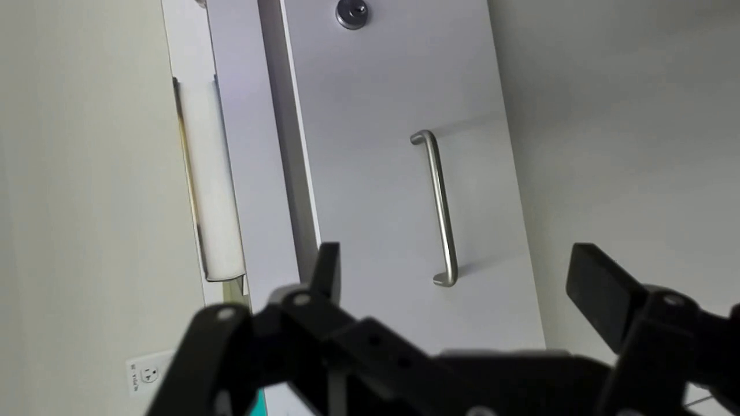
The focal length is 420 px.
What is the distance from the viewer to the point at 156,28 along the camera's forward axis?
828mm

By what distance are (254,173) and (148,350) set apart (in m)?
0.640

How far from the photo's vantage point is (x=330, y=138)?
0.285 meters

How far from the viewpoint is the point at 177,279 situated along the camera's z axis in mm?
804

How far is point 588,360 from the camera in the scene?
96 mm

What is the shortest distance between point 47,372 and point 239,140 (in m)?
0.726

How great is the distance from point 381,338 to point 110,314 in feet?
2.782

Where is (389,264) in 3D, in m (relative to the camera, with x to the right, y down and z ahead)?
(0.011, 0.038, 0.289)

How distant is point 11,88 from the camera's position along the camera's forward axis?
76.6cm

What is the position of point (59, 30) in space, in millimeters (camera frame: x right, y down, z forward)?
(-583, -331, 787)

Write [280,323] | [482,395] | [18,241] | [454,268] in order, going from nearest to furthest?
[482,395] → [280,323] → [454,268] → [18,241]

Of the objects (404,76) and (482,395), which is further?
(404,76)

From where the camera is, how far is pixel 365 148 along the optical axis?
0.291 meters

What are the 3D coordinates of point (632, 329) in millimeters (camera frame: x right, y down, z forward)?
(58, 27, 96)

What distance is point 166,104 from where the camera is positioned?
82.3 cm

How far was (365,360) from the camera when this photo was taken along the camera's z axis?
0.085 metres

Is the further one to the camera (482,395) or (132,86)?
(132,86)

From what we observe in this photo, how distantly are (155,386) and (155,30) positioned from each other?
0.678 metres

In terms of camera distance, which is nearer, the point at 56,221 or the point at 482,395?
the point at 482,395

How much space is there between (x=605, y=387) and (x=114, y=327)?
2.900 ft

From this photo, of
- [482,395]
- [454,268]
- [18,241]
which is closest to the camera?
[482,395]

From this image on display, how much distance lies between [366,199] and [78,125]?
0.745 m

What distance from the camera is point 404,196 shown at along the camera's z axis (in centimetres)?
29.6
